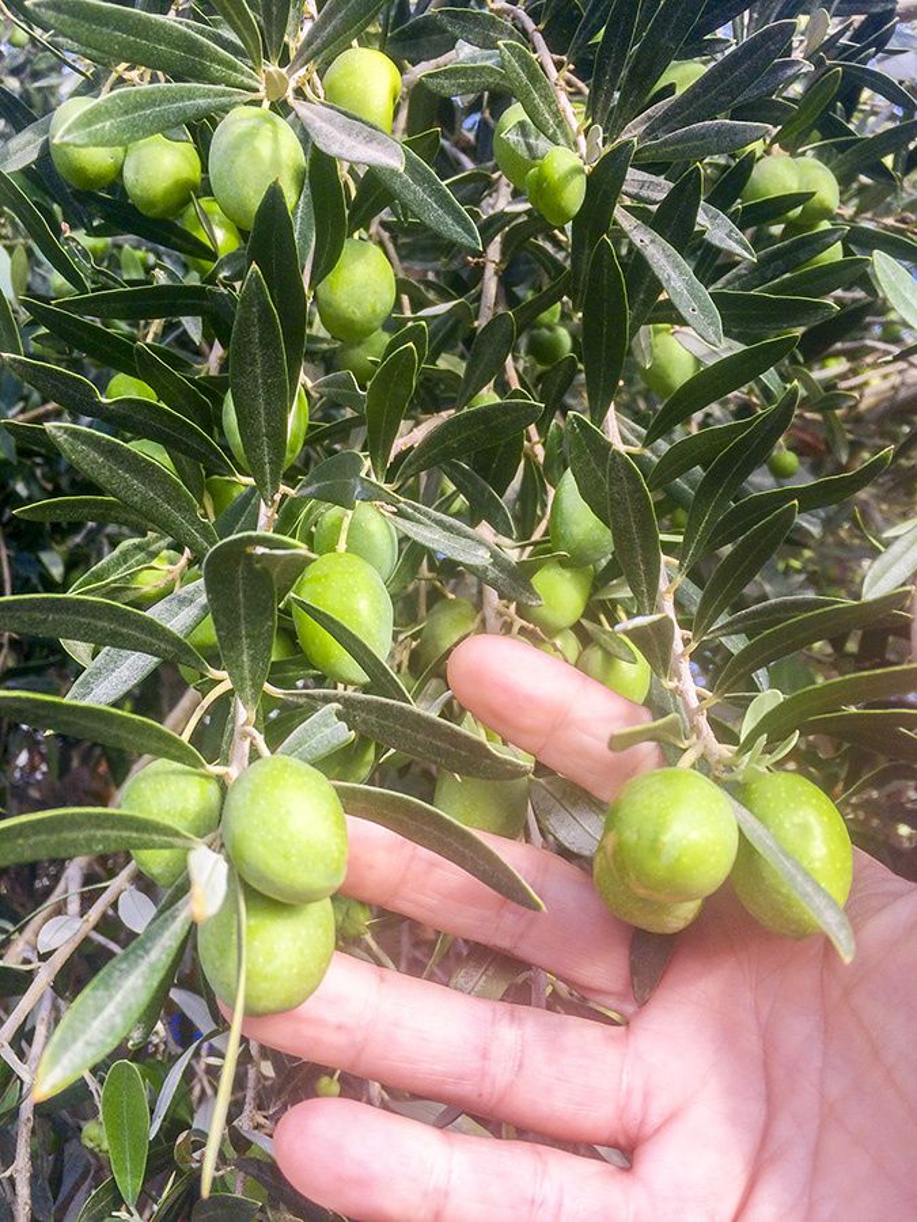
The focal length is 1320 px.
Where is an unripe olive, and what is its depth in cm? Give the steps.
Position in the image: (802, 842)
Opposite edges: (788, 937), (795, 773)
Span in the image = √((795 - 788)² + (937 - 773)²) = 164 px
Physical span ≈ 2.5 cm
Distance from the camera = focal length × physical span / span in the image = 1320 × 2.5 / 164 = 20.1 cm
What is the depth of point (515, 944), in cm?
25.7
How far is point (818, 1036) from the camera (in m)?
0.24
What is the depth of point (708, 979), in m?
0.25
